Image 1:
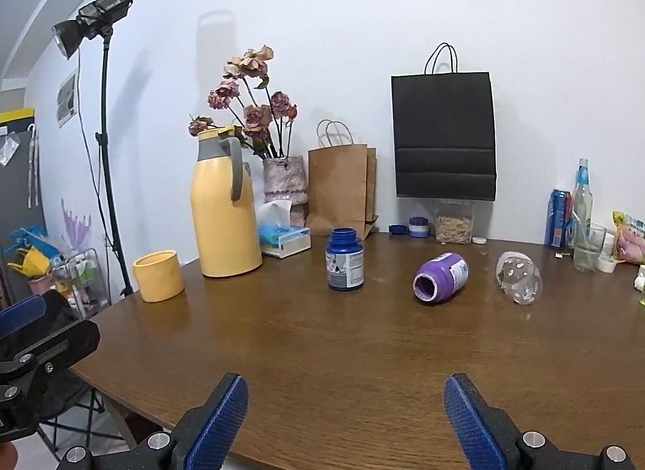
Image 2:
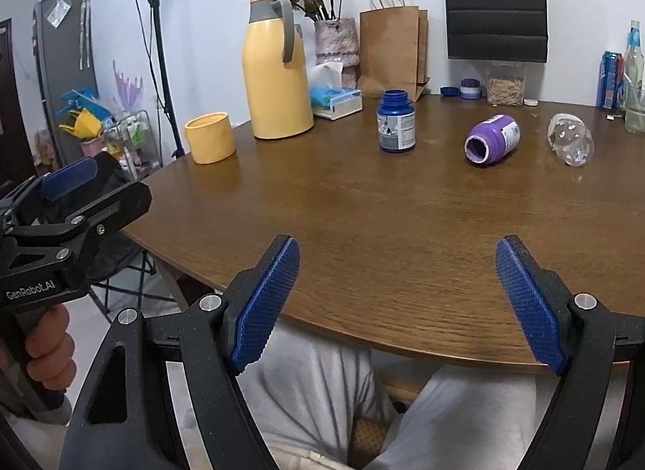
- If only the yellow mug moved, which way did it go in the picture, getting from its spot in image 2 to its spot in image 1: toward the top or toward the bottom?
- toward the bottom
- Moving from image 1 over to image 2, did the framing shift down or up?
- down
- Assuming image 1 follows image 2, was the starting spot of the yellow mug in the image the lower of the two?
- no
